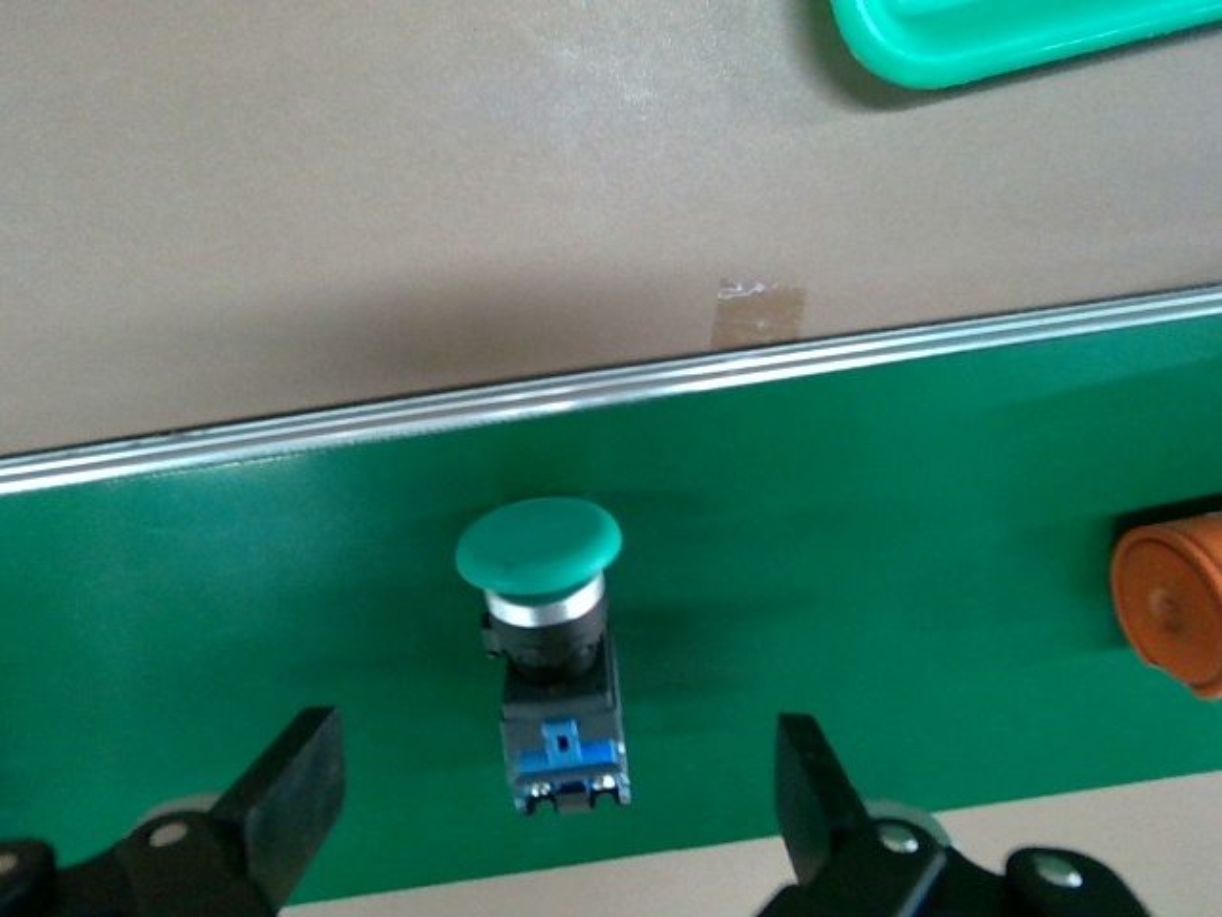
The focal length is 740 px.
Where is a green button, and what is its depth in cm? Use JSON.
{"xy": [545, 545], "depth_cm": 17.2}
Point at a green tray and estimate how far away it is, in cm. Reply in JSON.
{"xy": [919, 42], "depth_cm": 20.3}
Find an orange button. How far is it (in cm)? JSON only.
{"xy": [1165, 564], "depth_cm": 18.5}
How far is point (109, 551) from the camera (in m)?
0.187
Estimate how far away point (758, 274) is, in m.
0.242
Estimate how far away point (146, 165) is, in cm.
22.1
